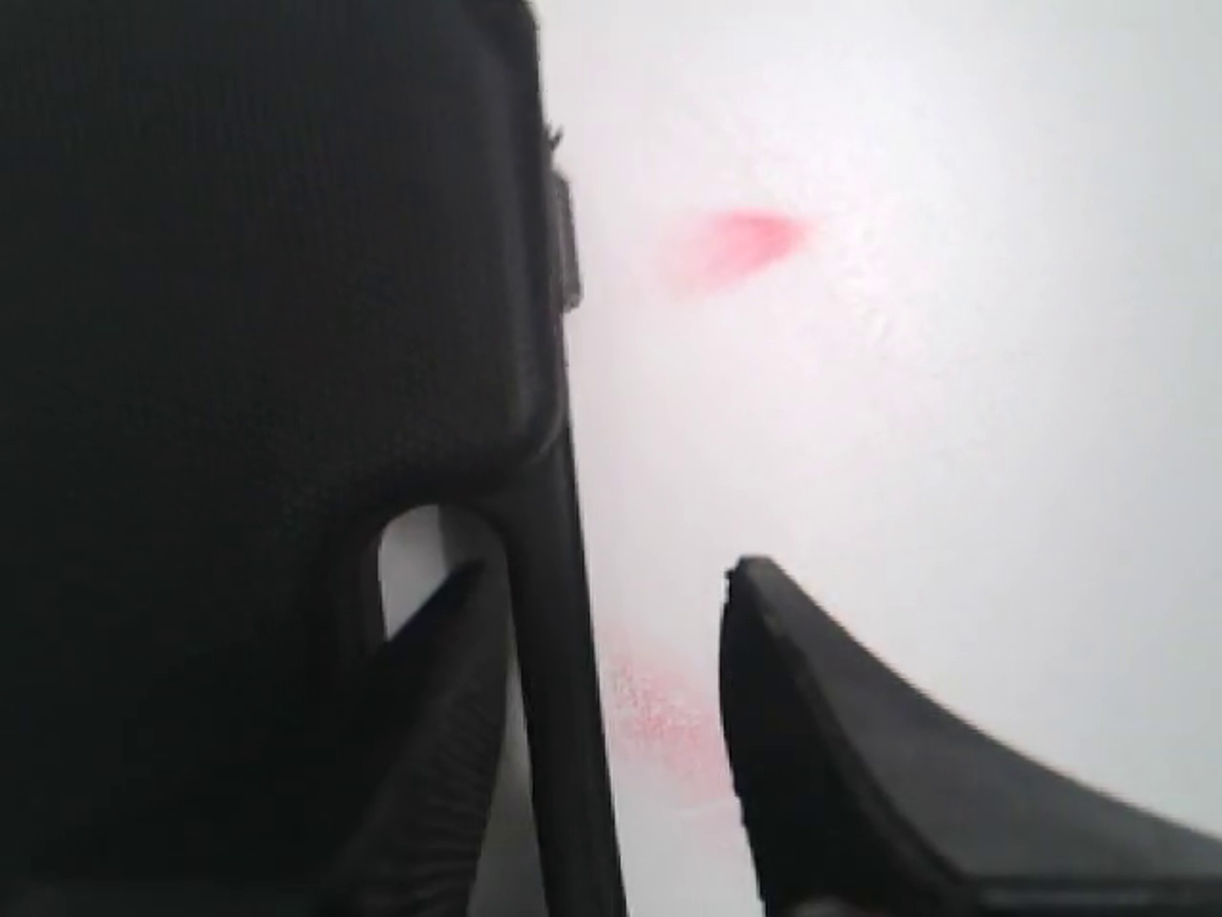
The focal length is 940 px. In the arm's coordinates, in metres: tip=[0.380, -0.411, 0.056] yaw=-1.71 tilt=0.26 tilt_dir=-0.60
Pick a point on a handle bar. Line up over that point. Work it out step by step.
Handle bar: at (569, 688)
Spot straight below the gripper: (591, 579)
Error right in the picture ~ -0.005 m
Error up in the picture ~ -0.018 m
Picture right, in the arm's axes = (cos(yaw), sin(yaw)) = (cos(-1.71), sin(-1.71)) = (-0.139, -0.990)
Picture up, in the arm's axes = (-sin(yaw), cos(yaw)) = (0.990, -0.139)
Move = error right * picture right + error up * picture up = -0.005 * (-0.139, -0.990) + (-0.018) * (0.990, -0.139) = (-0.017, 0.007) m
Goal = tip + move = (0.380, -0.411) + (-0.017, 0.007) = (0.363, -0.404) m
Distance to move = sqrt((-0.017)**2 + 0.007**2) = 0.018 m
Lined up to begin with (within 0.02 m)? 0.018 < 0.02, so yes
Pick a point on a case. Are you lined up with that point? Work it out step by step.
Case: at (249, 342)
Spot straight below the gripper: (591, 579)
Error right in the picture ~ -0.050 m
Error up in the picture ~ 0.039 m
Picture right, in the arm's axes = (cos(yaw), sin(yaw)) = (cos(-1.71), sin(-1.71)) = (-0.139, -0.990)
Picture up, in the arm's axes = (-sin(yaw), cos(yaw)) = (0.990, -0.139)
Move = error right * picture right + error up * picture up = -0.050 * (-0.139, -0.990) + 0.039 * (0.990, -0.139) = (0.046, 0.044) m
Goal = tip + move = (0.380, -0.411) + (0.046, 0.044) = (0.426, -0.367) m
Distance to move = sqrt(0.046**2 + 0.044**2) = 0.064 m
Lined up (within 0.02 m)? 0.064 >= 0.02, so no
